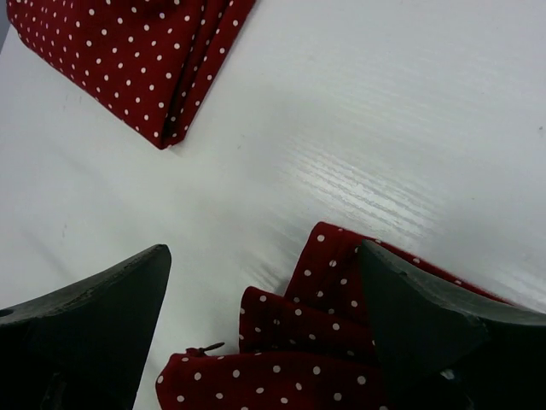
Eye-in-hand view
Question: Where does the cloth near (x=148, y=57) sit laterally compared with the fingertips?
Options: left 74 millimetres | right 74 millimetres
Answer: left 74 millimetres

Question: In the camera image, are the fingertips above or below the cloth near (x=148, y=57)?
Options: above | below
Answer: below

